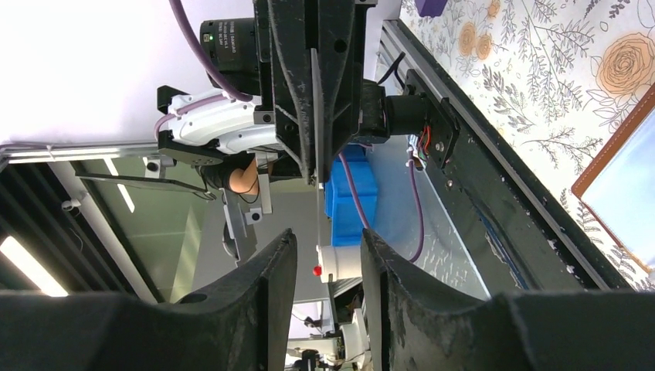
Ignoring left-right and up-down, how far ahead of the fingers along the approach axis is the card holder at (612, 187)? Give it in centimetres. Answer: 7.3 centimeters
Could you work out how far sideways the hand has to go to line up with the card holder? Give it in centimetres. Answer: 20.6 centimeters right
